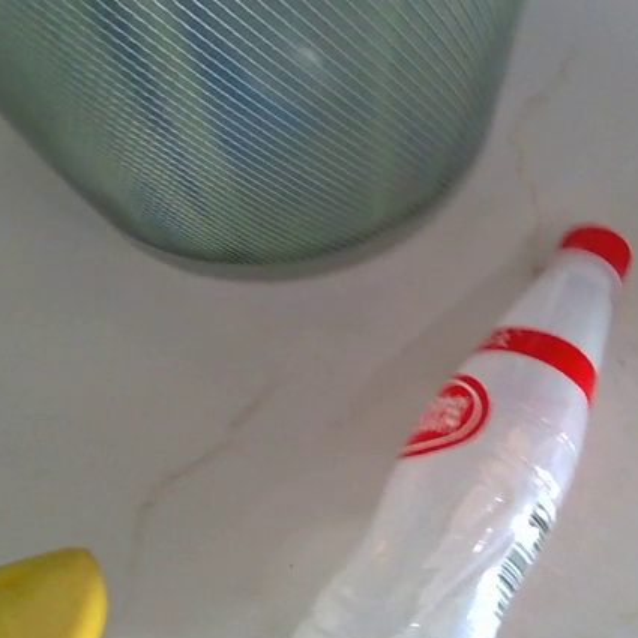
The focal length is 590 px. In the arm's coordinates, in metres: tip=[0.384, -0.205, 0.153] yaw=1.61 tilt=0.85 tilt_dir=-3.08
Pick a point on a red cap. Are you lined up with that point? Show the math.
Red cap: pixel (598, 248)
Where the gripper would land if it went straight down: (390, 591)
Gap right in the picture: about 0.084 m
Gap up in the picture: about 0.124 m
Picture right, in the arm's axes = (cos(yaw), sin(yaw)) = (cos(1.61), sin(1.61)) = (-0.039, 0.999)
Picture up, in the arm's axes = (-sin(yaw), cos(yaw)) = (-0.999, -0.039)
Move = gap right * picture right + gap up * picture up = 0.084 * (-0.039, 0.999) + 0.124 * (-0.999, -0.039) = (-0.127, 0.079) m
New position = tip + move = (0.384, -0.205) + (-0.127, 0.079) = (0.257, -0.126) m
Length of the move = sqrt((-0.127)^2 + 0.079^2) = 0.150 m
Lined up (within 0.02 m)? 0.150 >= 0.02, so no
